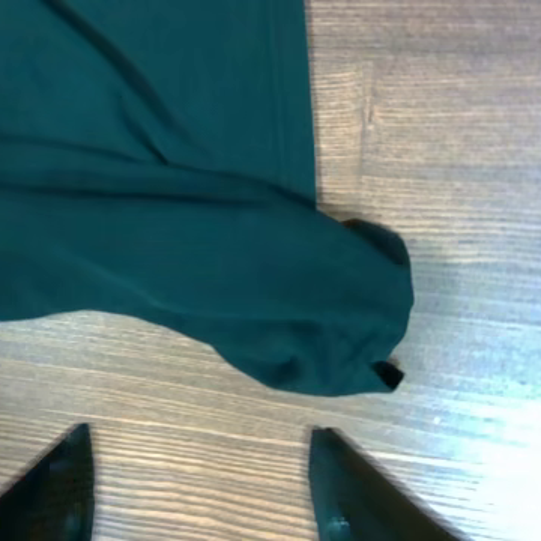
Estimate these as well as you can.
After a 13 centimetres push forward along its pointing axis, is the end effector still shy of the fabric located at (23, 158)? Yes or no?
Yes.

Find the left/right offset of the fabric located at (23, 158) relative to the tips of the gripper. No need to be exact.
12 centimetres left.

